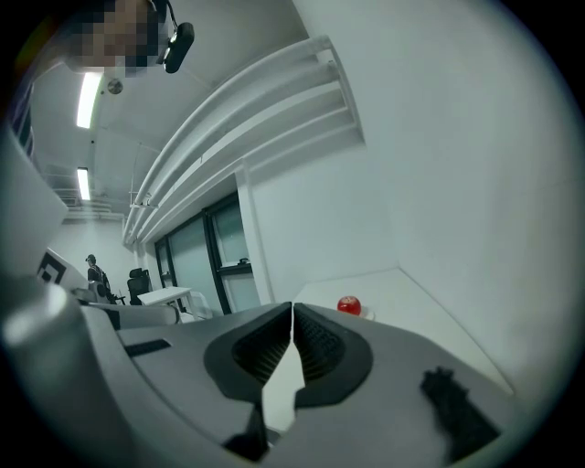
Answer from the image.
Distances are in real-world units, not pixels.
Q1. Work out how far point (189,132) is from point (282,260). Reply in plain English.
A1. approx 1168 millimetres

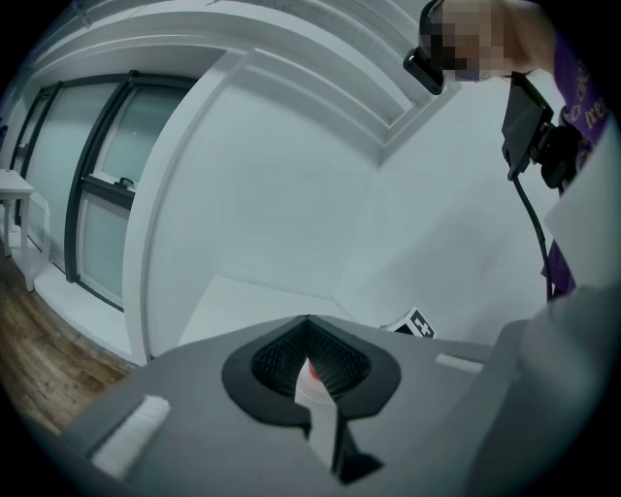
Q2. Work out how far point (434,185) is from point (407,254). Reply in plain English.
A2. approx 304 millimetres

